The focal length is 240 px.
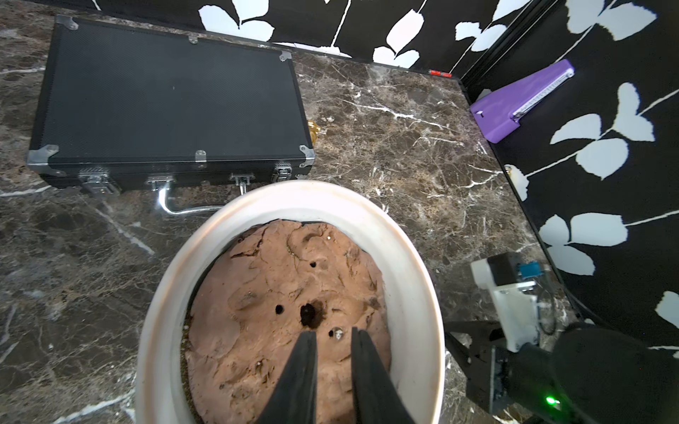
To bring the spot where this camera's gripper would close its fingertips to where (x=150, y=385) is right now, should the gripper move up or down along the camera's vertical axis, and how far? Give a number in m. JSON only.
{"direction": "down", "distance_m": 0.034}

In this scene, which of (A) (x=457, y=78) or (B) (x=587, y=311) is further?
(A) (x=457, y=78)

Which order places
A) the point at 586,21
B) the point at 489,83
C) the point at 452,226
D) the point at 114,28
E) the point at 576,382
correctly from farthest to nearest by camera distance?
the point at 489,83 > the point at 586,21 > the point at 452,226 > the point at 114,28 > the point at 576,382

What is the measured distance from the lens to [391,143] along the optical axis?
1.645 feet

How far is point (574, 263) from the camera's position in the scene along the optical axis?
1.838ft

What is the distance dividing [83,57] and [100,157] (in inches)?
5.27

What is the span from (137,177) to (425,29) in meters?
0.658

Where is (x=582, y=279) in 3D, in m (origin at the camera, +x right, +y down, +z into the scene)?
(0.578, 0.161, 0.551)

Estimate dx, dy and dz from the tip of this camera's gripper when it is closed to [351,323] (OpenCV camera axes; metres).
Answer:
(0.017, 0.051, 0.123)

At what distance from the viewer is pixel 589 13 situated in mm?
509

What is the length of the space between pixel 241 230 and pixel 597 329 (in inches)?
10.55

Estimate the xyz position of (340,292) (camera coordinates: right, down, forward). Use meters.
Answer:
(0.007, 0.076, 0.223)

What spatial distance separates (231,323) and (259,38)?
53.1 centimetres

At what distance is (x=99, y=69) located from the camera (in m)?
0.284

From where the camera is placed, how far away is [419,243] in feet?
1.410

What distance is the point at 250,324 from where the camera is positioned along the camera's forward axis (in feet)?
0.619

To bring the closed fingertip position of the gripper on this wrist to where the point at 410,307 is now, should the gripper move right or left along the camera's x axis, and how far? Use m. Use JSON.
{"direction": "right", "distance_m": 0.067}

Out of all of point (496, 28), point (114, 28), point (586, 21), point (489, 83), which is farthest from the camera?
point (489, 83)

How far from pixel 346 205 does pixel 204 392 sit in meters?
0.167

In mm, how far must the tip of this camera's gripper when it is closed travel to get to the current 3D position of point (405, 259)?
127

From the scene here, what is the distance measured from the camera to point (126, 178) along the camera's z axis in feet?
0.899

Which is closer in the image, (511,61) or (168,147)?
(168,147)

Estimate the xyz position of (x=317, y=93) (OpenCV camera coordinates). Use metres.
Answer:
(-0.033, -0.215, 0.483)

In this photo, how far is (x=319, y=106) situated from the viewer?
0.472 meters

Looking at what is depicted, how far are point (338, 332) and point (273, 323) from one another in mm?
57

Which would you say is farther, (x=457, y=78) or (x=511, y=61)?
(x=457, y=78)

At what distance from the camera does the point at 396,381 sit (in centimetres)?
19.9
